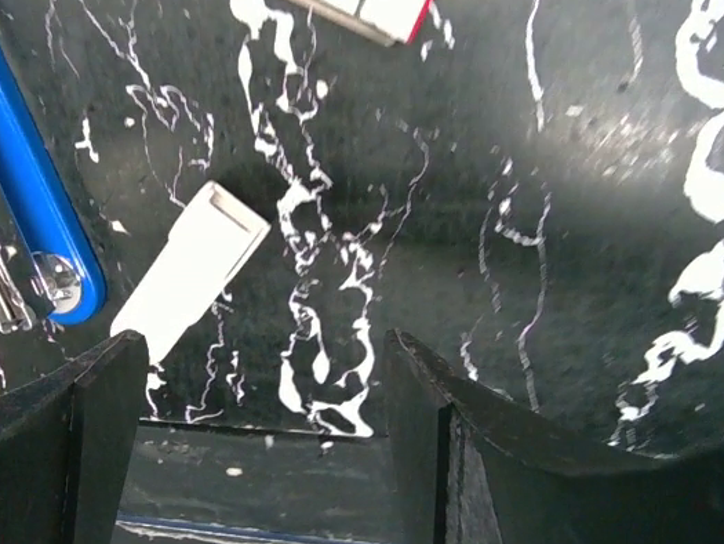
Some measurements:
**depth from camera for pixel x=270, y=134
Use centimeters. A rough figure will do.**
21

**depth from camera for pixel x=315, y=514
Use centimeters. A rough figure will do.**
29

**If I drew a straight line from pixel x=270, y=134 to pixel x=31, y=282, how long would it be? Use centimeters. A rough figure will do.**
13

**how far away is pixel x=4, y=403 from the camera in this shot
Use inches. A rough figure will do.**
4

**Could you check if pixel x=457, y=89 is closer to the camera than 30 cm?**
yes

